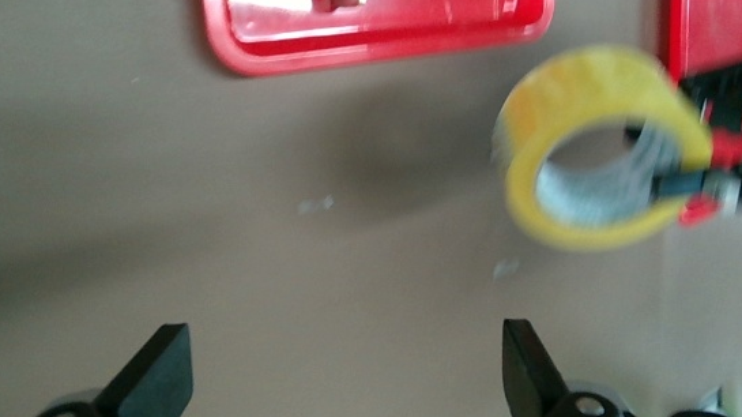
Measure the width of the tape from the image. Use cm. Spell it out.
twelve centimetres
depth of the plain red tray located at (264, 29)
Use cm. Spell it out.
forty-one centimetres
Please tell me the depth of the tape as seen from the camera. Use cm. Spell it out.
thirty-six centimetres
